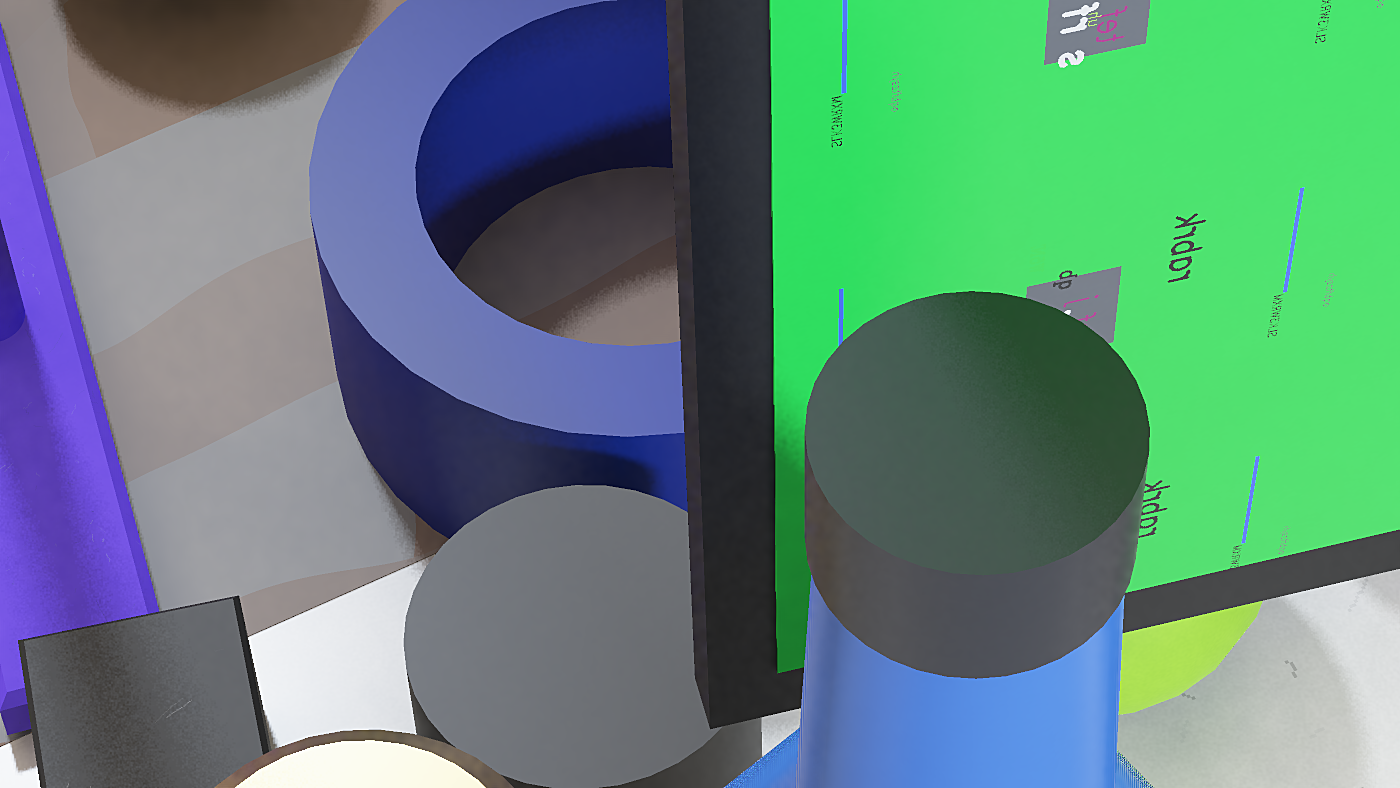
Operator: How far is it from the cylinder at (x=569, y=646) over to the spot at (x=563, y=288)? Roughly is fine. Tell me briefly.
Robot: Close to 5 inches.
Operator: Given the spot at (x=1030, y=478) and the cylinder at (x=569, y=646), return the one farther from the camera. Tell me briefly.
Robot: It's the cylinder at (x=569, y=646).
Operator: Looking at this photo, what's the depth of the spot at (x=66, y=351)? Roughly is fine. Tell me briefly.
Robot: Its depth is about 28 inches.
Operator: Depth reading at the spot at (x=1065, y=630)? Roughly is fine. Tell me briefly.
Robot: It's roughly 14 inches from the lens.
Operator: So how far away from us is the spot at (x=236, y=763) in this picture? Roughly is fine. Tell me briefly.
Robot: It's 25 inches away.
Operator: With the spot at (x=1367, y=554) as zero, what's the depth of the spot at (x=563, y=288)? Roughly is fine. Tell me briefly.
Robot: The spot at (x=563, y=288) is farther by 8 inches.
